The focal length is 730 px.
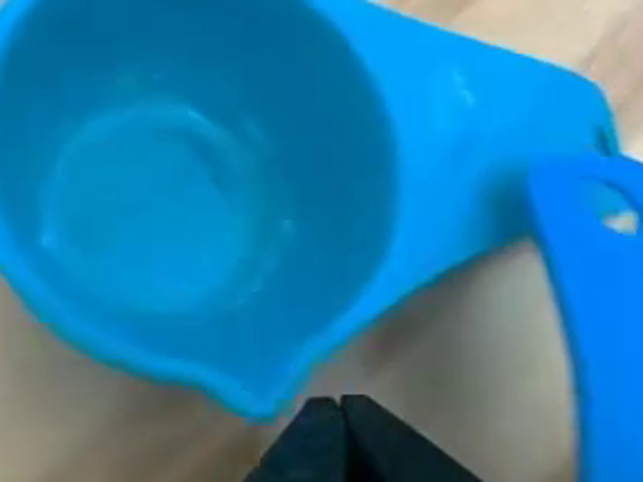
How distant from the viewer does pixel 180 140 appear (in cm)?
12.4

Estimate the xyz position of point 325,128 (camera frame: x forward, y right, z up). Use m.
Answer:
(0.117, 0.001, 0.017)

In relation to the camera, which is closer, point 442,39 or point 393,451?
point 393,451

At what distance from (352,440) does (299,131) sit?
5.3 centimetres

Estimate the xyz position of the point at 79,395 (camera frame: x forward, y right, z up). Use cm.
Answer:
(12.4, -4.3, -2.7)

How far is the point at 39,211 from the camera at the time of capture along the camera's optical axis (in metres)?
0.116

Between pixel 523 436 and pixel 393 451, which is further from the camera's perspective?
pixel 523 436

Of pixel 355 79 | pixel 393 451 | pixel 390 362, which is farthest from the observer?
pixel 390 362

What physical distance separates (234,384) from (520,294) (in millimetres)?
82

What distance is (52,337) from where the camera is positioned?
12.5 cm

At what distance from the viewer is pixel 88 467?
4.78 inches

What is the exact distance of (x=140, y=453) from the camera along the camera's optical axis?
124 millimetres

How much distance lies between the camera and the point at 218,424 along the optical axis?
0.426 feet

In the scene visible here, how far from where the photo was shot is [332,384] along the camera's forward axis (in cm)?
13.8

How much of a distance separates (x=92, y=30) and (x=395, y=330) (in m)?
0.078

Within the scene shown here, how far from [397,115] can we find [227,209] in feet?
0.111

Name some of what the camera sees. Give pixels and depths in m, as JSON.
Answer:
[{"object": "light blue cup", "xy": [171, 160], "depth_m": 0.124}]

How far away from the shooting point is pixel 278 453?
82 mm
